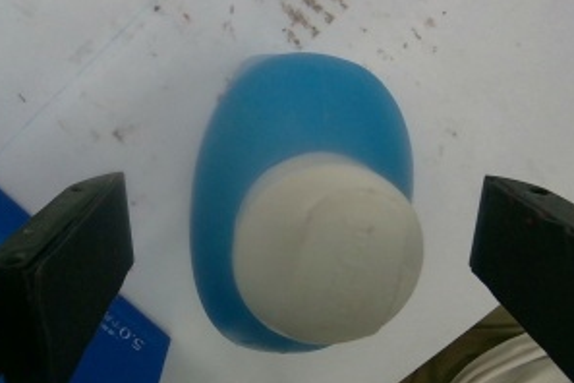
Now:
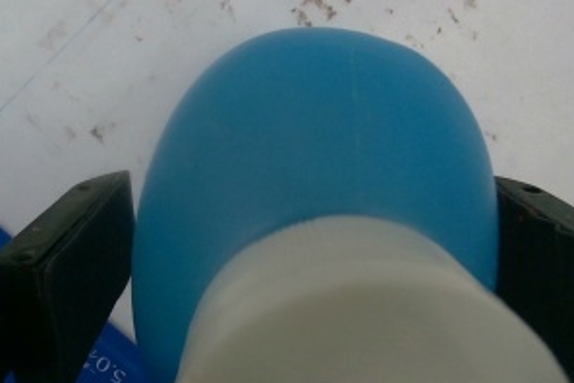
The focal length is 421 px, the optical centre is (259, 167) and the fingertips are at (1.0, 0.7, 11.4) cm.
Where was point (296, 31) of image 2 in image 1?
[289, 57]
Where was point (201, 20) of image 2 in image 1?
[207, 38]
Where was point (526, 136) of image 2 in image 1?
[481, 133]
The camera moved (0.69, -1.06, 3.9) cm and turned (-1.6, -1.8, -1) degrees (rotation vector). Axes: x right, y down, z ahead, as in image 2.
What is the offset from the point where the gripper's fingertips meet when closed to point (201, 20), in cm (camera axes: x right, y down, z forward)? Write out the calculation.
Same point in image 1: (207, 38)
Lens distortion: small
With the camera's turn undone = (207, 38) rotated by (1.6, 1.8, 1) degrees = (222, 25)
Disparity in x = 222 - 201 = 21 px
Pixels from centre = 222 - 259 = -37 px
Depth = (focal length * move right - pixels from centre * move ahead) / disparity = (421 * 0.69 - (-37) * 3.9) / 21 = (290.49 - (-144.3)) / 21 = 434.79 / 21 = 20.7 cm
Right of the camera = (x - centre x) * depth / focal length = (201 - 259) * 20.7 / 421 = -2.9 cm
Down from the camera = (y - centre y) * depth / focal length = (20 - 167) * 20.7 / 421 = -7.2 cm
From the fingertips = (right, down, depth) - fingertips = (-2.9, -7.2, 20.7) - (1.0, 0.7, 11.4) = (-3.9, -7.9, 9.3) cm
Would closing now pinch that exact spot? no
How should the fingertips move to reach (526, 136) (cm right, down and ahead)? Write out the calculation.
Same point in image 1: (481, 133)
Lens distortion: small
With the camera's turn undone = (481, 133) rotated by (1.6, 1.8, 1) degrees = (499, 125)
Disparity in x = 499 - 526 = -27 px
Pixels from centre = 499 - 259 = 240 px
Depth = (focal length * move right - pixels from centre * move ahead) / disparity = (421 * 0.69 - 240 * 3.9) / (-27) = (290.49 - 936) / (-27) = -645.51 / (-27) = 23.9 cm
Right of the camera = (x - centre x) * depth / focal length = (526 - 259) * 23.9 / 421 = 15.2 cm
Down from the camera = (y - centre y) * depth / focal length = (136 - 167) * 23.9 / 421 = -1.8 cm
From the fingertips = (right, down, depth) - fingertips = (15.2, -1.8, 23.9) - (1.0, 0.7, 11.4) = (14.2, -2.5, 12.5) cm
Would closing now pinch that exact spot? no
